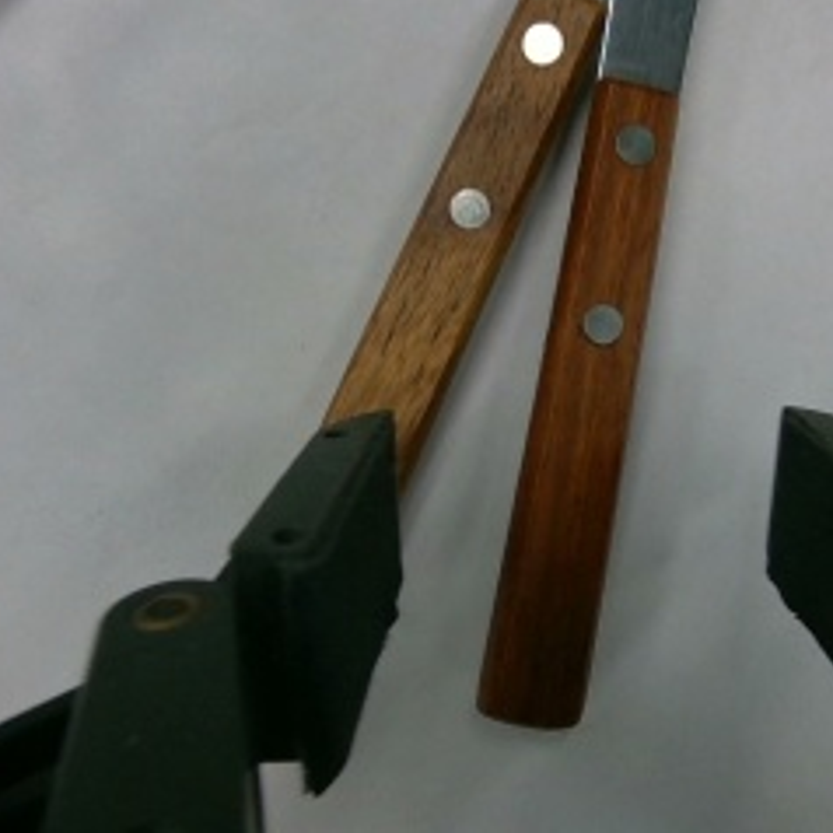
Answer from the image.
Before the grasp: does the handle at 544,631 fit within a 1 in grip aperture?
yes
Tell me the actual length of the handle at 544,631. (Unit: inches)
Somewhere around 3.8 in.
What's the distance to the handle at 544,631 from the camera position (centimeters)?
11.3 cm, roughly.
